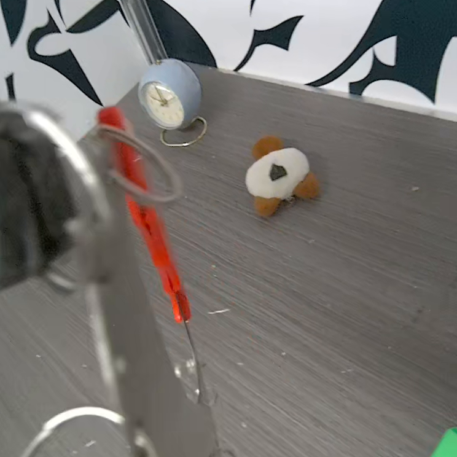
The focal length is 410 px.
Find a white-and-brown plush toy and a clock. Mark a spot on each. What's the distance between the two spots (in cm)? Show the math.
White-and-brown plush toy: at (277, 177), depth ≈ 47.5 cm
Clock: at (167, 90), depth ≈ 56.5 cm
Offset in the image plane ≈ 18.8 cm
Depth offset = 56.5 - 47.5 = 9.0 cm
Total distance = sqrt(offset in the image plane^2 + depth offset^2) = sqrt(18.8^2 + 9.0^2) = 20.8 cm
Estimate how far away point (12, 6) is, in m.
0.637
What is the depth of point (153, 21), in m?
0.779
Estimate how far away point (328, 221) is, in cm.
45.9
